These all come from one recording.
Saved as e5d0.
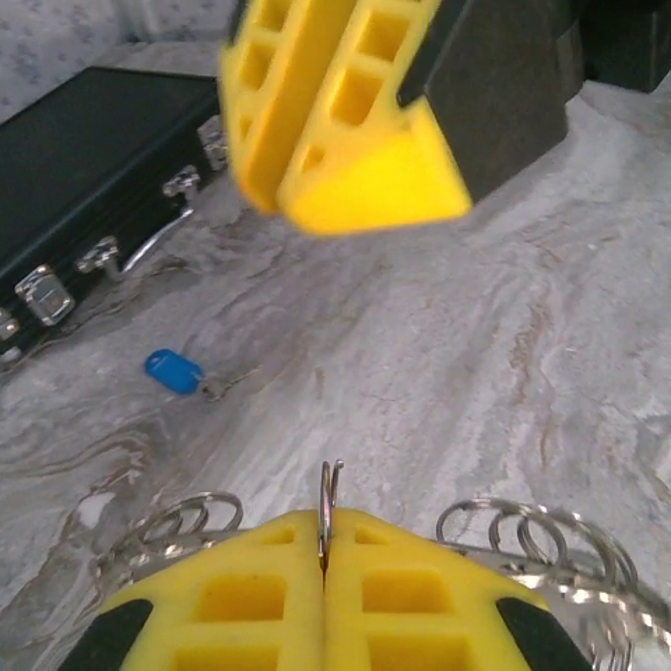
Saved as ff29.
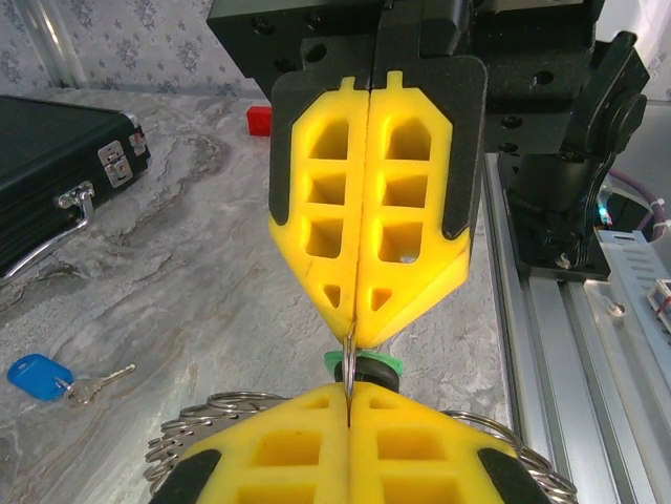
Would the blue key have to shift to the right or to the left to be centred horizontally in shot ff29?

Right

